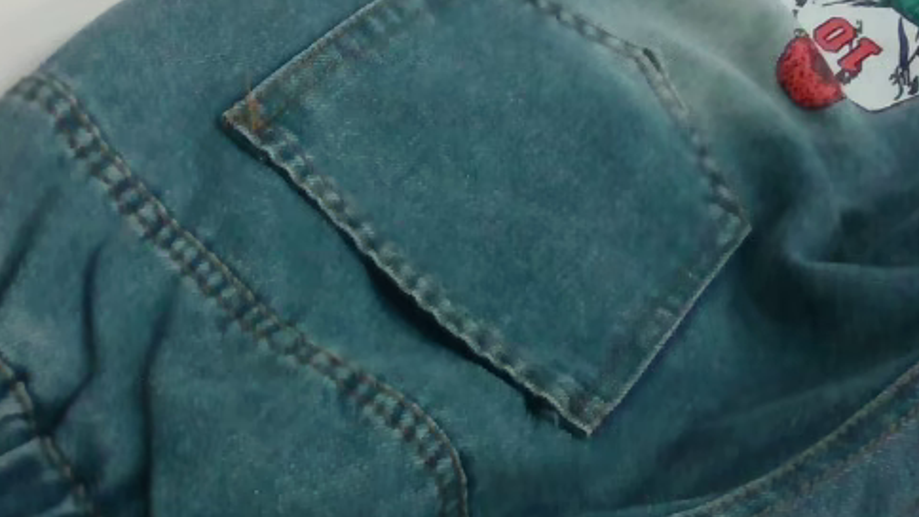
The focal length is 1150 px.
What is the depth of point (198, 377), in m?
0.253
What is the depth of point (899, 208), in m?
0.365
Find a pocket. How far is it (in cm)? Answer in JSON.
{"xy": [506, 153], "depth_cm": 32.5}
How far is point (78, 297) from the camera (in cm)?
25.1
